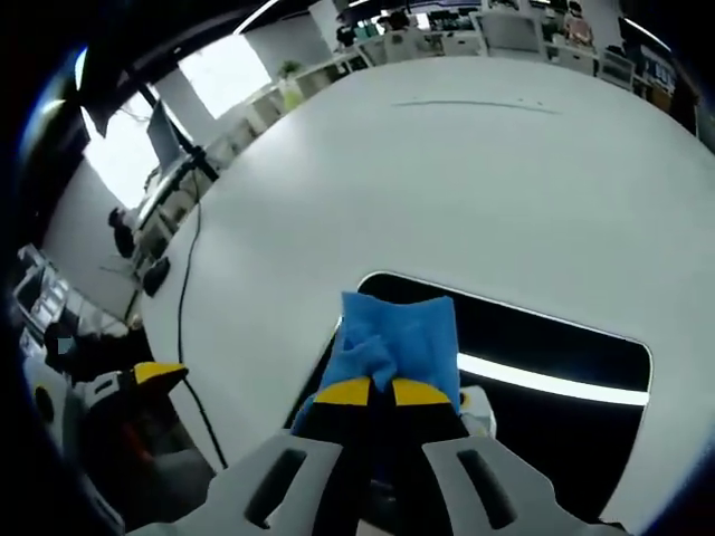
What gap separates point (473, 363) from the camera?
0.116 meters

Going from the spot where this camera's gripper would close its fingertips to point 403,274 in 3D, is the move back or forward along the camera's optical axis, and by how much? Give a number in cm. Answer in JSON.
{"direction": "forward", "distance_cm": 4.0}

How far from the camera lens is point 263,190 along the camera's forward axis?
329 mm

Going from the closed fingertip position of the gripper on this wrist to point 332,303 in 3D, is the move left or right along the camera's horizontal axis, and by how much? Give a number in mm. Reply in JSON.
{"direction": "left", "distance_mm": 39}

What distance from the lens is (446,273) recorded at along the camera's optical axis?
156mm

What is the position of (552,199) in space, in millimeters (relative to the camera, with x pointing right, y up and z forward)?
(160, 65, 153)

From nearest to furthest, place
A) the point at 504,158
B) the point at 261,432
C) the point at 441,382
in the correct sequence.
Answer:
1. the point at 441,382
2. the point at 261,432
3. the point at 504,158

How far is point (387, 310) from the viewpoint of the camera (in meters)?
0.124

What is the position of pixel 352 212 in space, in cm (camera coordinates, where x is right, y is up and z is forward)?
(-1.6, 5.9, 22.1)

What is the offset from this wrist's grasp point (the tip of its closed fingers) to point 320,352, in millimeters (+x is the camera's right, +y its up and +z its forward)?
(-45, 2, 25)

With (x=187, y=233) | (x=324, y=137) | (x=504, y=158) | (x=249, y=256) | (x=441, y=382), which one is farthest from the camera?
(x=187, y=233)

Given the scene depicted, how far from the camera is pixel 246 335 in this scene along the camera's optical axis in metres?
0.189

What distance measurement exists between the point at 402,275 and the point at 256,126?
15.644 feet

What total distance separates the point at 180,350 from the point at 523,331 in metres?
0.350

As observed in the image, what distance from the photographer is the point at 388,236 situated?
190 millimetres

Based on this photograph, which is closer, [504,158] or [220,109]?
[504,158]

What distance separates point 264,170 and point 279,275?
281 mm

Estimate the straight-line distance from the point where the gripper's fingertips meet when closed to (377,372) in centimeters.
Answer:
2.8

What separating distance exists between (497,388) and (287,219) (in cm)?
25.6

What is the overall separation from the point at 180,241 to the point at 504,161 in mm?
591

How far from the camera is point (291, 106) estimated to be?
279.1cm

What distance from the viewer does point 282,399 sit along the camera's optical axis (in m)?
0.147

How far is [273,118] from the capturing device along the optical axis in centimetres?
334.9

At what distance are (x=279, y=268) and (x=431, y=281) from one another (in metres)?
0.142

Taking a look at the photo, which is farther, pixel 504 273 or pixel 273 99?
pixel 273 99

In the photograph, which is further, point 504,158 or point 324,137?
point 324,137

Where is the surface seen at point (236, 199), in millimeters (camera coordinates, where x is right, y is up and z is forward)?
(-239, 134, 360)
